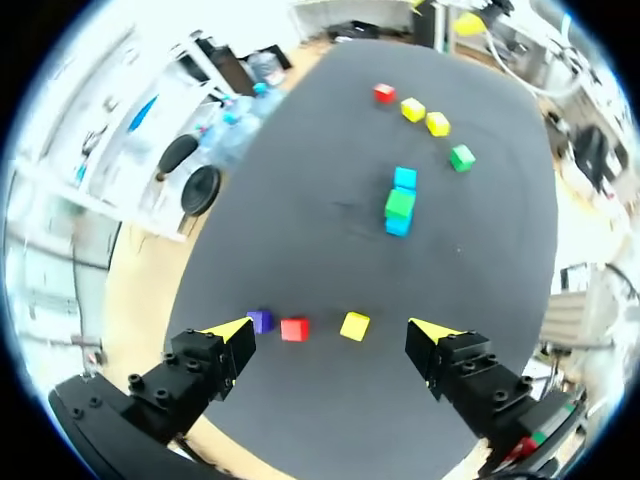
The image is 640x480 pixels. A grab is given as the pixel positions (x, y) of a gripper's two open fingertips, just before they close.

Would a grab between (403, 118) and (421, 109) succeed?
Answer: Yes

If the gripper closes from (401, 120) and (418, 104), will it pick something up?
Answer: Yes

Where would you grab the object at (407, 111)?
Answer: [[397, 118], [430, 113]]

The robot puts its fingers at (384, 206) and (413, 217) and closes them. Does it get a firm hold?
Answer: Yes

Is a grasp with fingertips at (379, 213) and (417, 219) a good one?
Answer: Yes

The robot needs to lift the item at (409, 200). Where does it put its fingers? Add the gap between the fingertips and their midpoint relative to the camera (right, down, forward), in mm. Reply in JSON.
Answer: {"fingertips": [[378, 210], [417, 220]], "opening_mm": 55, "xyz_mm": [93, -40, 275]}

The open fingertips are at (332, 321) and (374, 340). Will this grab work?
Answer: Yes

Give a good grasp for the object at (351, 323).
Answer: [[339, 318], [373, 330]]

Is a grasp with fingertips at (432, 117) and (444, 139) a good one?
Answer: Yes

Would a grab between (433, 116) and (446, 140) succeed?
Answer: Yes

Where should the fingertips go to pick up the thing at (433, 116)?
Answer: [[426, 137], [454, 130]]

